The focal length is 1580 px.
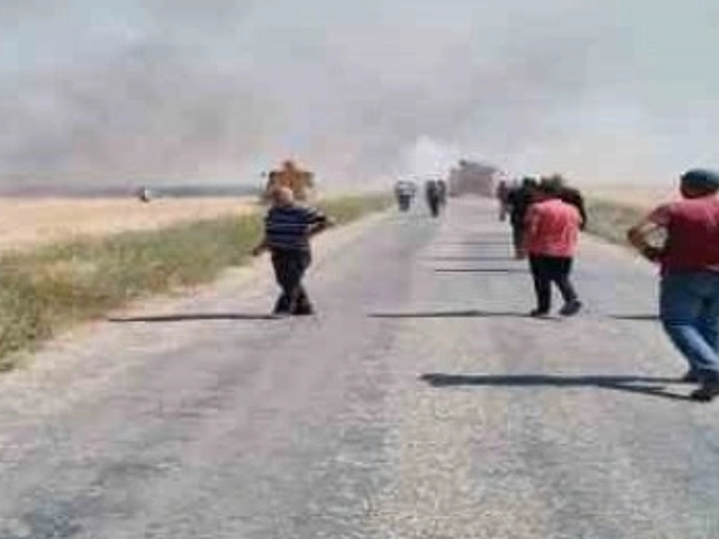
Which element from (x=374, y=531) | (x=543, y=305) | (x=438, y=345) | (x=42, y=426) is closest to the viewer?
(x=374, y=531)

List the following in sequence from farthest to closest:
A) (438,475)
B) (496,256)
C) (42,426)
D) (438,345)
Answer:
(496,256) > (438,345) > (42,426) > (438,475)

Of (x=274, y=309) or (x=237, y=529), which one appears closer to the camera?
(x=237, y=529)

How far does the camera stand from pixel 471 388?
12.0 m

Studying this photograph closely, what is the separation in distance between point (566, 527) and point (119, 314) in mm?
13557

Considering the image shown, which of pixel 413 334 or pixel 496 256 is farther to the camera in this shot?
pixel 496 256

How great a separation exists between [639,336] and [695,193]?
4.36m

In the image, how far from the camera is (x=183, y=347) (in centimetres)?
1544

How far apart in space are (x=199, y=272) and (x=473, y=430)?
18.4m

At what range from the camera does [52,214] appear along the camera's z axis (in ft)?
261

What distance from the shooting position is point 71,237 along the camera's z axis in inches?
1677

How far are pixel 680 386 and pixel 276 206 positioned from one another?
8.17 metres

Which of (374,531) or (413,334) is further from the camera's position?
(413,334)

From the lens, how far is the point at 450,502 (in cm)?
764

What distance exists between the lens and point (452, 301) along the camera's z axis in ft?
68.6

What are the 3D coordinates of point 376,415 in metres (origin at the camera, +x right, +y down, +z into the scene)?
(0.11, 0.97, 10.54)

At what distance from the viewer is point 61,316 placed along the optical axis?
18280mm

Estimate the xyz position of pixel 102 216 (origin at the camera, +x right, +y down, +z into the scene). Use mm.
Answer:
(-11944, -2462, 73451)

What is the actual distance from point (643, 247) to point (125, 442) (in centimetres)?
438

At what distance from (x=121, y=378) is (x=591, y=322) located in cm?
671

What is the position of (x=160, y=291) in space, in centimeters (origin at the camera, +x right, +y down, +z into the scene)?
(-303, 33, 2411)

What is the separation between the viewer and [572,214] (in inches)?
722

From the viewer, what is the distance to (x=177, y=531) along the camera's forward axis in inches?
277
